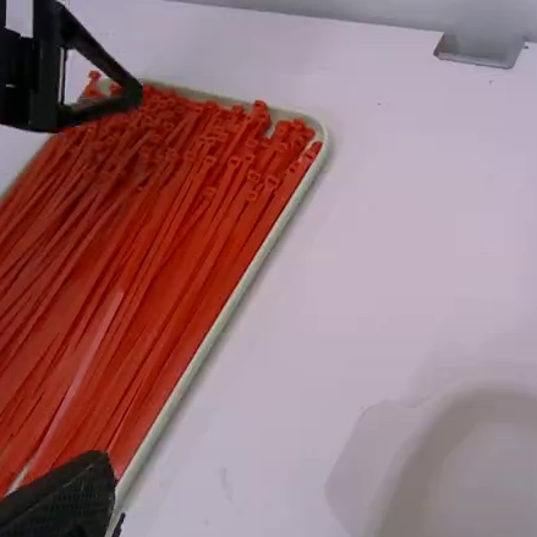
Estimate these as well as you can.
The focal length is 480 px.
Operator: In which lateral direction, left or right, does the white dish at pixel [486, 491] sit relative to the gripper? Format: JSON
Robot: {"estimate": "right"}
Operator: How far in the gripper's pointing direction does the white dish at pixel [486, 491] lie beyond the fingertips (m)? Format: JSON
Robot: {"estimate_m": 0.105}
